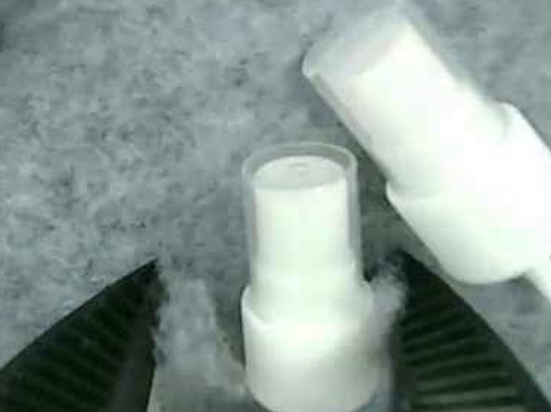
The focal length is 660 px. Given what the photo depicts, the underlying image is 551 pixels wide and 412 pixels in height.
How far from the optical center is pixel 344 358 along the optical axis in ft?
0.350

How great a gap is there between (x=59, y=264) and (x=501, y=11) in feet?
0.274

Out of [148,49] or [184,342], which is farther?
[184,342]

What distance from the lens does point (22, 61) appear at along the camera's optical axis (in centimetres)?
10.0

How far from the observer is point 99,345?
104 mm

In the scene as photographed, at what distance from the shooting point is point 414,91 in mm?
89

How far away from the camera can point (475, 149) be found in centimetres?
9.0

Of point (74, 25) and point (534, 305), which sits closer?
point (74, 25)

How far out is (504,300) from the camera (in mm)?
125

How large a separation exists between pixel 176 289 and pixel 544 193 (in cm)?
6.2

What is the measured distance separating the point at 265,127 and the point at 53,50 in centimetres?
3.6

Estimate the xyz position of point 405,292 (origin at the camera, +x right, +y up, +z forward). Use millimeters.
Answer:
(21, -14, 114)

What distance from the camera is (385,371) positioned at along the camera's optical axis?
0.363 feet

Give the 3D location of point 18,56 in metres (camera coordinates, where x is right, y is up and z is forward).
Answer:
(-0.040, 0.023, 0.100)

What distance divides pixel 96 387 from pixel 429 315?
5.2cm

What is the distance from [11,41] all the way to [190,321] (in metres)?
0.059

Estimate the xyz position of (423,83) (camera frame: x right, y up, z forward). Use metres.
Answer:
(0.019, 0.016, 0.089)

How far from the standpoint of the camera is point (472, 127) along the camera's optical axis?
90 mm

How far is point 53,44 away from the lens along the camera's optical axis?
0.099 m

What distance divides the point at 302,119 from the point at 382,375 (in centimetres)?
4.3

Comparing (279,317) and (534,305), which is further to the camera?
(534,305)
